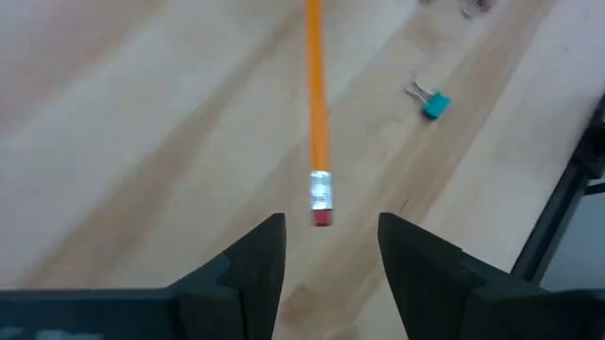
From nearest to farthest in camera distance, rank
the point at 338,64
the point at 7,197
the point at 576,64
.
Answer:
the point at 7,197
the point at 338,64
the point at 576,64

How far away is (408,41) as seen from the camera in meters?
0.177

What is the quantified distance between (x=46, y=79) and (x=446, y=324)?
0.555 feet

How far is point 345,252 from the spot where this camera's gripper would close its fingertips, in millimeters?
48

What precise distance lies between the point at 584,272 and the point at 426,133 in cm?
13.4

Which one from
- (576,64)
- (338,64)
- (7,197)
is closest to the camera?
(7,197)

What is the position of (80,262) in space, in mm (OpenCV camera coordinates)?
(-92, 36, 124)

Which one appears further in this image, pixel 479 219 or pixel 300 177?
pixel 479 219

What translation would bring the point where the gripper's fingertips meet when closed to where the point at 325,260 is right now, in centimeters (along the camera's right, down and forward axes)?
(0.0, 2.3, 3.9)

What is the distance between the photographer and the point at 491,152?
0.182 m

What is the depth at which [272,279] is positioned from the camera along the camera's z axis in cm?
8.2

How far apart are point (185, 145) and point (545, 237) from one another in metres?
0.211

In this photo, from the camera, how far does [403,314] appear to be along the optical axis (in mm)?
87

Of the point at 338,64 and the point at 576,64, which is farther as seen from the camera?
the point at 576,64

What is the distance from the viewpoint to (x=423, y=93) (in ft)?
0.573

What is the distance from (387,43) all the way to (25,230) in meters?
0.192

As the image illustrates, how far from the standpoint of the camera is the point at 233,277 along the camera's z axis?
0.062 metres

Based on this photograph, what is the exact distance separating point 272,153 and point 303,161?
0.052 ft

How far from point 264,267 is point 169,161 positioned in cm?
8.6

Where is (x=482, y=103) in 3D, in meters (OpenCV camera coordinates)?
(0.108, -0.042, 0.185)

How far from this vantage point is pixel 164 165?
0.136 meters

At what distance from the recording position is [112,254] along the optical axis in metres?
0.127

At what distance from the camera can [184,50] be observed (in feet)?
0.473

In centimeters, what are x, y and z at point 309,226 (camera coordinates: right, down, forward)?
(0.2, 2.6, 14.9)

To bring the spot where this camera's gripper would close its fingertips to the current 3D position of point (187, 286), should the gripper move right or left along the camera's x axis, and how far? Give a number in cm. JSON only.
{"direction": "left", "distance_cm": 3.2}

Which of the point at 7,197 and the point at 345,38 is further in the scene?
the point at 345,38

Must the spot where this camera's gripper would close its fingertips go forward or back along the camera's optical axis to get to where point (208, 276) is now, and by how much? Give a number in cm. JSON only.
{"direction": "back", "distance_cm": 4.7}
